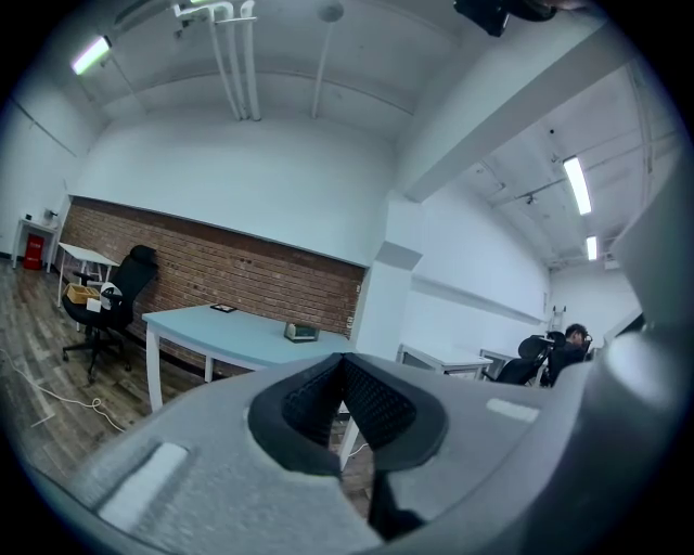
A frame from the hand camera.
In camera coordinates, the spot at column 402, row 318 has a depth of 5 ft.
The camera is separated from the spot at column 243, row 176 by 4 ft.
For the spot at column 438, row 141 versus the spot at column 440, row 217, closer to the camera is the spot at column 438, row 141.
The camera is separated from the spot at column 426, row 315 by 6 ft.
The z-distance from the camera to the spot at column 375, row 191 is 5 ft.
